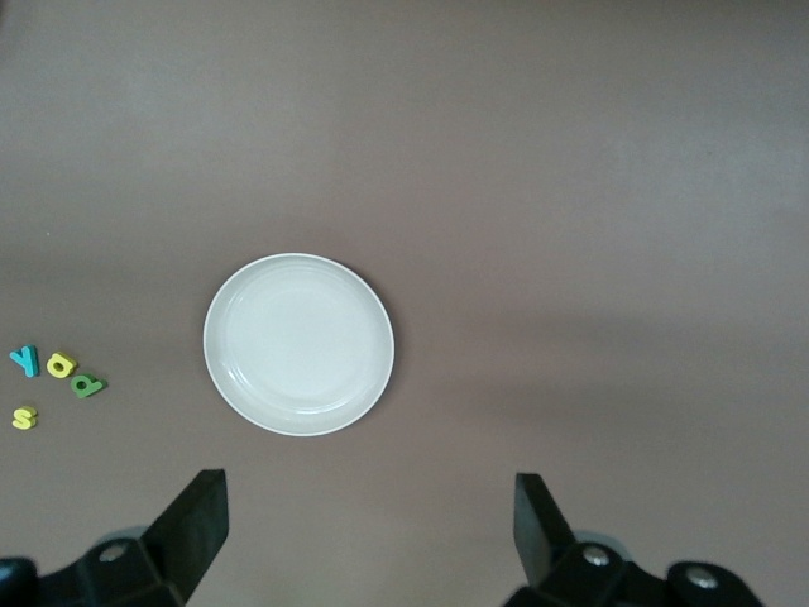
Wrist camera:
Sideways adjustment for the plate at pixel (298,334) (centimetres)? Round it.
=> 10 cm to the left.
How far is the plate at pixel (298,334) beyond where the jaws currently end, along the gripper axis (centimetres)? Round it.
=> 36 cm.
